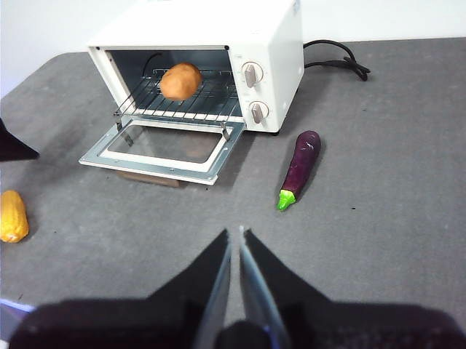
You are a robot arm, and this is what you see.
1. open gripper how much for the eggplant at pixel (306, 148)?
I'd estimate 37 millimeters.
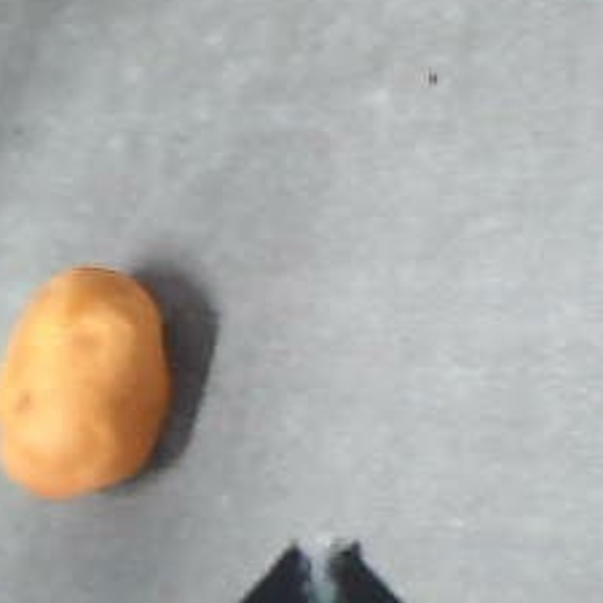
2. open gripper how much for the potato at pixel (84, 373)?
I'd estimate 64 millimeters.
